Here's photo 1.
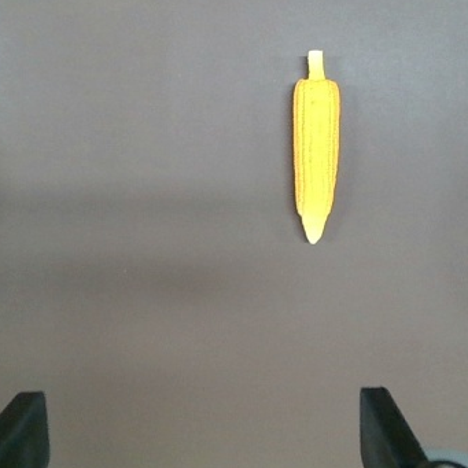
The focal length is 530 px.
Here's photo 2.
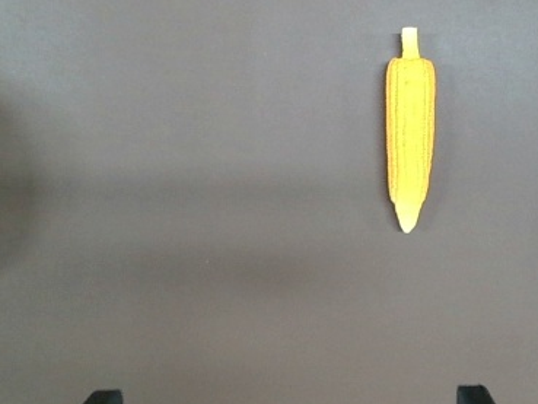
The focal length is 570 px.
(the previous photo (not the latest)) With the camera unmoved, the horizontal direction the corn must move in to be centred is left.
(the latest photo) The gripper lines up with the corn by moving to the right.
